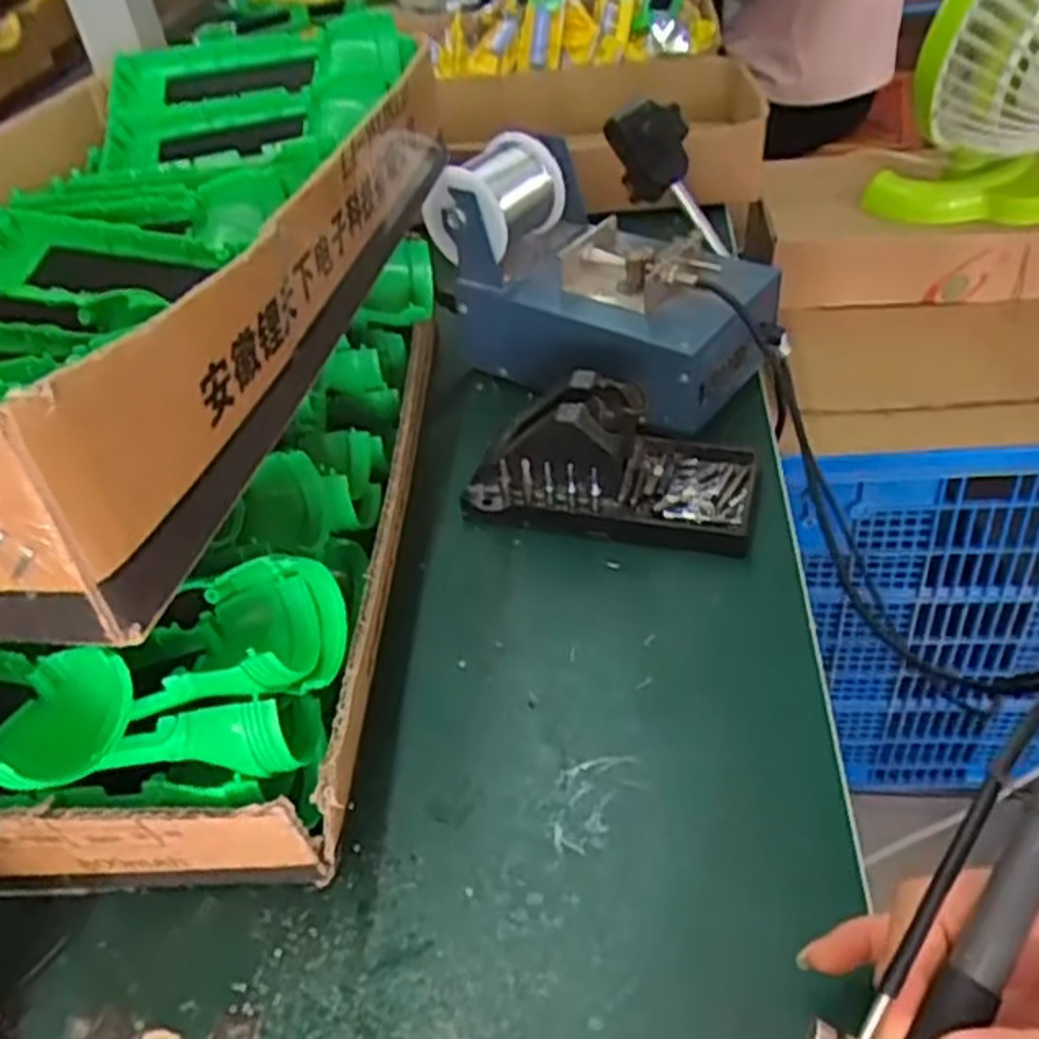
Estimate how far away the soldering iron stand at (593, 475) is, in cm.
51.2
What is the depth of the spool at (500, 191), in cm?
58.3
